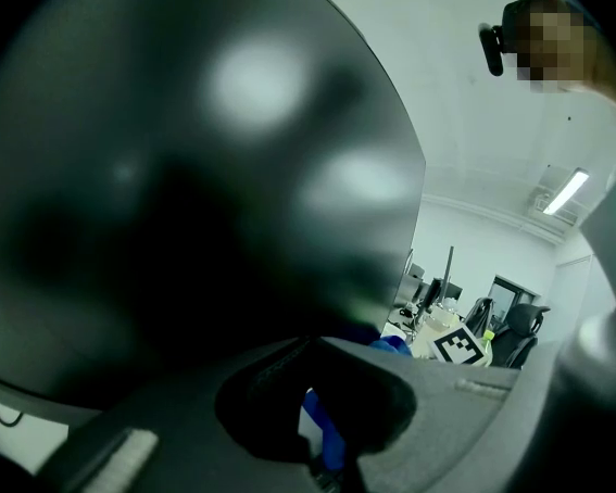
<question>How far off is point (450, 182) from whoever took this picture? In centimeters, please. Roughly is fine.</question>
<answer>Approx. 282 centimeters.</answer>
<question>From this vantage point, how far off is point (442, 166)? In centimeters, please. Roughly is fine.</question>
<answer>Approx. 257 centimeters.</answer>
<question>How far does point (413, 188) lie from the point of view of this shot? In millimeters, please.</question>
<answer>Approx. 204 millimeters.</answer>
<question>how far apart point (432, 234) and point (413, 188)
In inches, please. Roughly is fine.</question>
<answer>Approx. 146 inches.</answer>
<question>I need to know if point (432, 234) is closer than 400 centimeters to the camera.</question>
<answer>Yes.</answer>
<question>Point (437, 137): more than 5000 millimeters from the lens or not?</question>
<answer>No.</answer>
